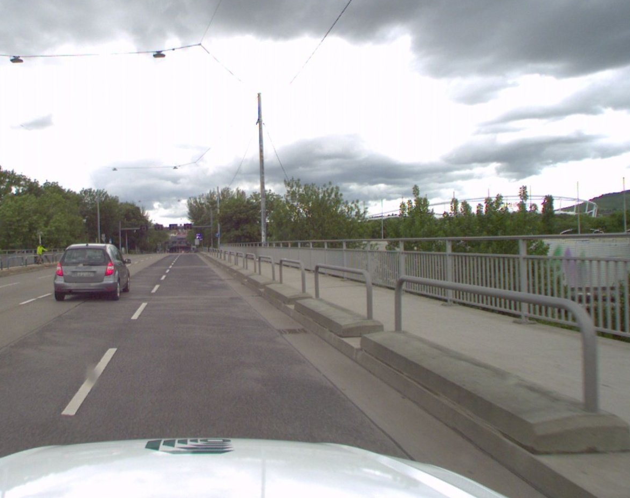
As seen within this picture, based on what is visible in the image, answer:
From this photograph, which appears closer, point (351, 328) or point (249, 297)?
point (351, 328)

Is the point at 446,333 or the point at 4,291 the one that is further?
the point at 4,291

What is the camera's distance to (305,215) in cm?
3730

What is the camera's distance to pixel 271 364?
6.58m

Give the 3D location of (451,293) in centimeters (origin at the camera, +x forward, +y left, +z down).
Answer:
(1123, -249, 85)

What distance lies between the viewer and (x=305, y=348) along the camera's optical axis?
7683mm

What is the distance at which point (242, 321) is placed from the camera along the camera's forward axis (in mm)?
10099

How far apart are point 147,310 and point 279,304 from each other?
3.08 meters

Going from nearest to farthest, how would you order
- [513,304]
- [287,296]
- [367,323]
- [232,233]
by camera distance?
[367,323] < [513,304] < [287,296] < [232,233]

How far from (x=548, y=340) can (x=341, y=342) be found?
248 cm

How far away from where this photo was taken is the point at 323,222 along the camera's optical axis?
36.4m

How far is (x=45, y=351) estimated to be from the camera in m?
6.60

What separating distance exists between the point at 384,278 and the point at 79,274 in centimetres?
794

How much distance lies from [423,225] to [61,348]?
119ft

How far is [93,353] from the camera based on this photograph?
668 cm

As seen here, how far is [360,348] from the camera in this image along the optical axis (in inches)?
272

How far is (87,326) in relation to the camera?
8885mm

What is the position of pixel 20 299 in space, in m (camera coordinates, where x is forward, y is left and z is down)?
(13.31, 8.24, 1.44)

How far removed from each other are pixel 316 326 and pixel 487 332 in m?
2.49

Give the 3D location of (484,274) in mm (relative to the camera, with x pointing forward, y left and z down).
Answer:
(10020, -2743, 426)

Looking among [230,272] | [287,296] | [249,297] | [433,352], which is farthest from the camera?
[230,272]

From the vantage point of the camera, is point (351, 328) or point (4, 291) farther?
point (4, 291)

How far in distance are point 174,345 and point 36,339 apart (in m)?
2.23
